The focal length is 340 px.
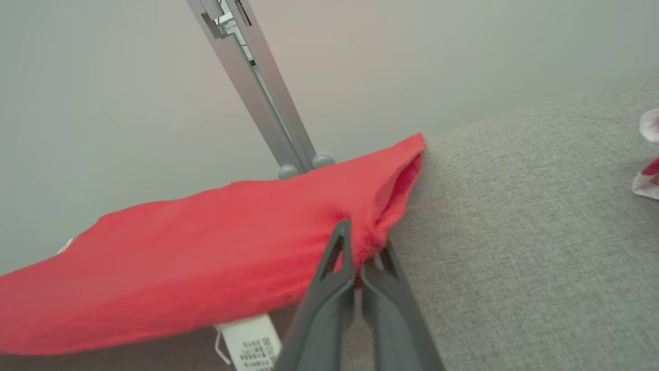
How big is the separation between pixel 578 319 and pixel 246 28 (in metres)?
0.52

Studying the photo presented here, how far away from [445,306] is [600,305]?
0.201 feet

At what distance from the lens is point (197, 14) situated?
500mm

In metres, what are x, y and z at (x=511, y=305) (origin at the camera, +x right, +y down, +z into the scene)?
(0.079, 0.052, 0.141)

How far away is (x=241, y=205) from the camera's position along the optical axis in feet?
0.66

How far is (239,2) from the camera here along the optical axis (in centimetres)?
49.0

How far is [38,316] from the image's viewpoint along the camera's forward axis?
0.492ft

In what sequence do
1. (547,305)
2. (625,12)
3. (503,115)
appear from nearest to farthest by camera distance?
(547,305) < (503,115) < (625,12)

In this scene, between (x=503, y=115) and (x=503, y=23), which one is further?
(x=503, y=23)

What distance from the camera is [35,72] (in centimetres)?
55.6

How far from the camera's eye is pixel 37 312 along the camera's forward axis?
153 millimetres

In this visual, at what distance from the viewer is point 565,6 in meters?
0.46

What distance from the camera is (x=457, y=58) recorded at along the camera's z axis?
1.676ft

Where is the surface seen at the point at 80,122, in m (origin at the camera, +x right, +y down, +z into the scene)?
(-0.432, -0.109, 0.605)

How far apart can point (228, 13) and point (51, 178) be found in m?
0.49

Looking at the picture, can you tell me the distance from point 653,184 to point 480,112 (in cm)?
42.9

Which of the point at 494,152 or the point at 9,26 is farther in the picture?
the point at 9,26

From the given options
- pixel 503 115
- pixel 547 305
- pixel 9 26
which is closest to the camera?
pixel 547 305

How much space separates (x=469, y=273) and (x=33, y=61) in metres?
0.70

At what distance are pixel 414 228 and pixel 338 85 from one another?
0.39 m

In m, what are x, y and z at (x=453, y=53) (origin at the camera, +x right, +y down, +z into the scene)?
(0.186, -0.198, 0.508)

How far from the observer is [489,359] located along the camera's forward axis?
12.7 cm

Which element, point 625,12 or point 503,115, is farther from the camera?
point 625,12
